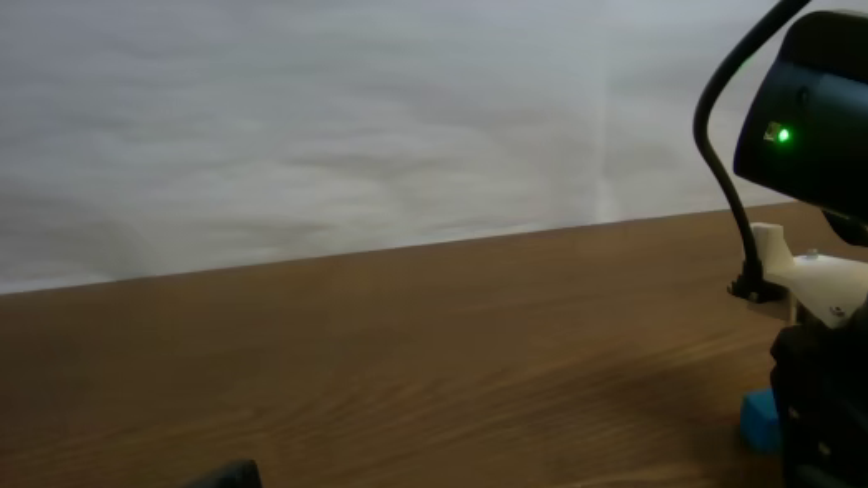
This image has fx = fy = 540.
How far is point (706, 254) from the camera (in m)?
0.592
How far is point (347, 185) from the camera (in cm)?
58.8
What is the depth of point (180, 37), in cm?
48.3
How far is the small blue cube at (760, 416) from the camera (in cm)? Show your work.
Real size ≈ 3.9 cm
Edge pixels: (760, 390), (760, 452)
Apparent size = 452 − 390 = 62 px
Distance from the camera = focal length × real size ÷ apparent size = 540 × 3.9 ÷ 62 = 34.0 cm
